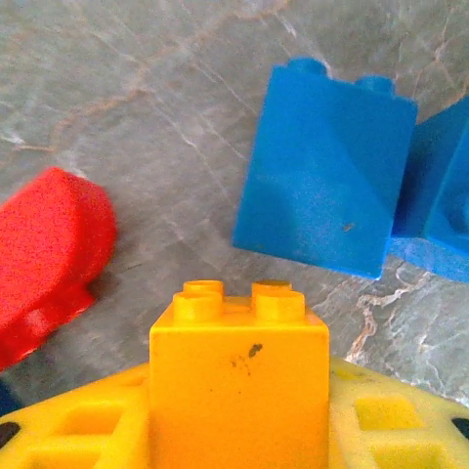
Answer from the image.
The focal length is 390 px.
Question: Please work out how wide the blue studded plastic brick located at [329, 156] is.
A: 1.7 centimetres B: 3.1 centimetres C: 0.9 centimetres D: 5.6 centimetres
Answer: B: 3.1 centimetres

